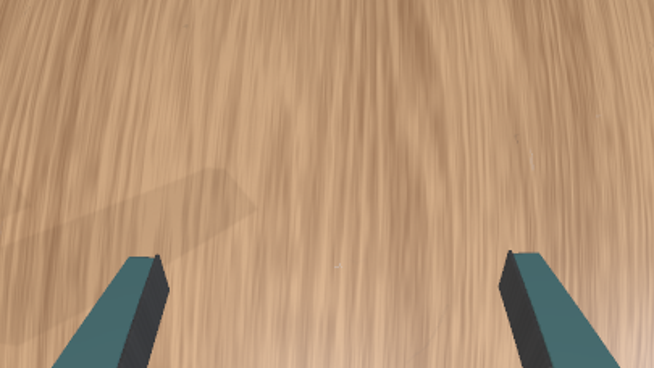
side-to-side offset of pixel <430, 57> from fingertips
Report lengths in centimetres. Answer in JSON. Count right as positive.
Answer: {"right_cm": 4}
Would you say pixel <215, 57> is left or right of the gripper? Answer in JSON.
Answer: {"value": "left"}
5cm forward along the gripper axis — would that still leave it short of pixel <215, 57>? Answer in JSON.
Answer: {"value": true}
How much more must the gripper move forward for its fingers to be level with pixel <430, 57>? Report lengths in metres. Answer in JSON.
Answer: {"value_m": 0.10}
